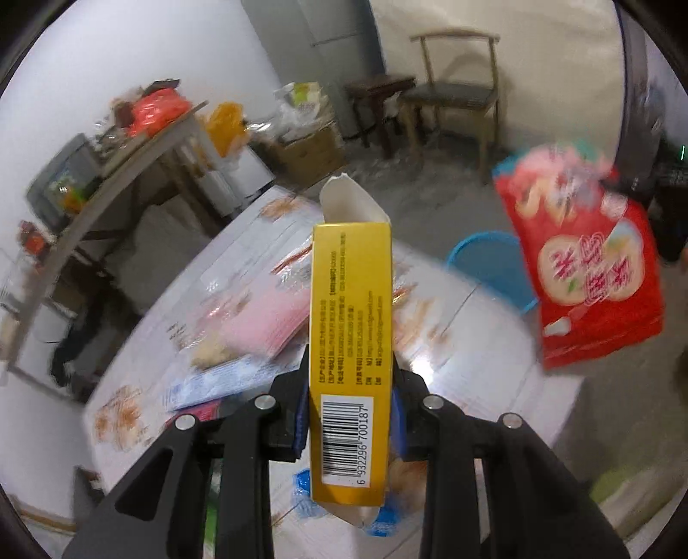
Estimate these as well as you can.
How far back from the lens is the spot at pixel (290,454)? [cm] roughly 6.4 cm
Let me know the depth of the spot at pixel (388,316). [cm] roughly 8.9 cm
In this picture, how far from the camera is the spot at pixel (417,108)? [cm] roughly 117.0 cm
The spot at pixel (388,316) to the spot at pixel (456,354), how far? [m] roughly 0.172 m
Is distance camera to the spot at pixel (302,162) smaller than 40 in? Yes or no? no
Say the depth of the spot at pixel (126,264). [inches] roughly 33.5 in
